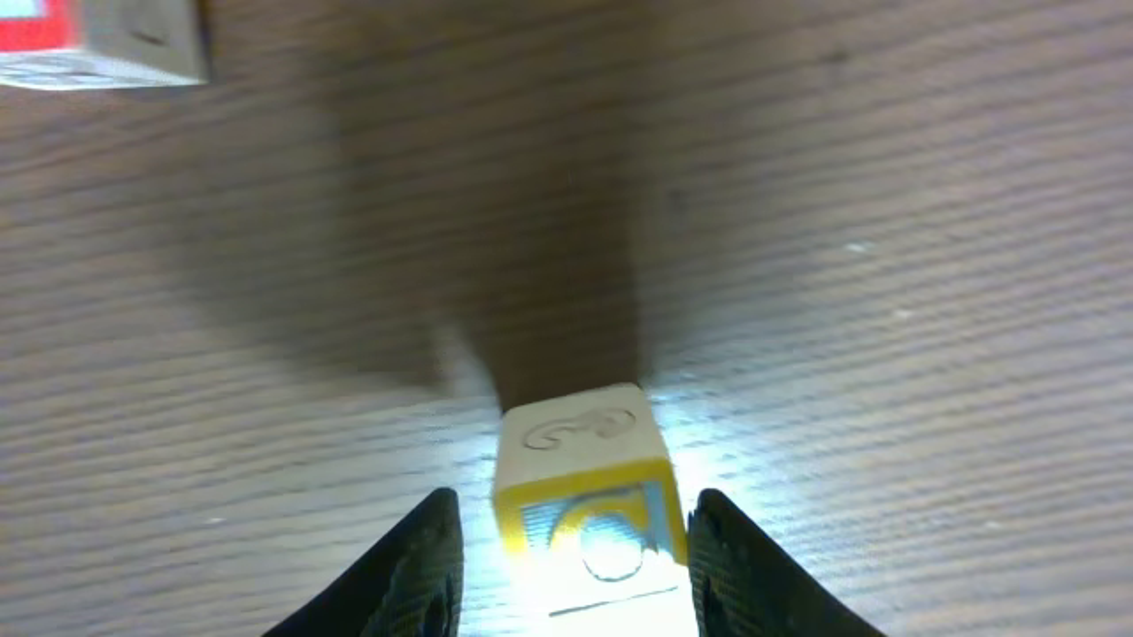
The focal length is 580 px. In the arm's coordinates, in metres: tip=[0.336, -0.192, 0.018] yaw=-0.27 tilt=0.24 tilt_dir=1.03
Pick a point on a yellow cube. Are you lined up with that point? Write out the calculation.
Yellow cube: at (590, 514)
Where the gripper would land: (565, 523)
Error right in the image ≈ 0.004 m
Error up in the image ≈ 0.005 m
Image right, in the arm's axes = (cos(yaw), sin(yaw)) = (cos(-0.27), sin(-0.27)) = (0.964, -0.267)
Image up, in the arm's axes = (-sin(yaw), cos(yaw)) = (0.267, 0.964)
Move = error right · image right + error up · image up = 0.004 · (0.964, -0.267) + 0.005 · (0.267, 0.964) = (0.005, 0.004) m
New position = tip + move = (0.336, -0.192) + (0.005, 0.004) = (0.341, -0.188) m
Length of the move = √(0.005² + 0.004²) = 0.006 m
Lined up (within 0.02 m)? 0.006 < 0.02, so yes
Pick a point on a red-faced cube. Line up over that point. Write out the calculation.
Red-faced cube: at (98, 41)
Where the gripper would land: (565, 523)
Error right in the image ≈ -0.063 m
Error up in the image ≈ 0.073 m
Image right, in the arm's axes = (cos(yaw), sin(yaw)) = (cos(-0.27), sin(-0.27)) = (0.964, -0.267)
Image up, in the arm's axes = (-sin(yaw), cos(yaw)) = (0.267, 0.964)
Move = error right · image right + error up · image up = -0.063 · (0.964, -0.267) + 0.073 · (0.267, 0.964) = (-0.041, 0.087) m
New position = tip + move = (0.336, -0.192) + (-0.041, 0.087) = (0.295, -0.105) m
Length of the move = √((-0.041)² + 0.087²) = 0.096 m
Lined up already (within 0.02 m)? 0.096 ≥ 0.02, so no
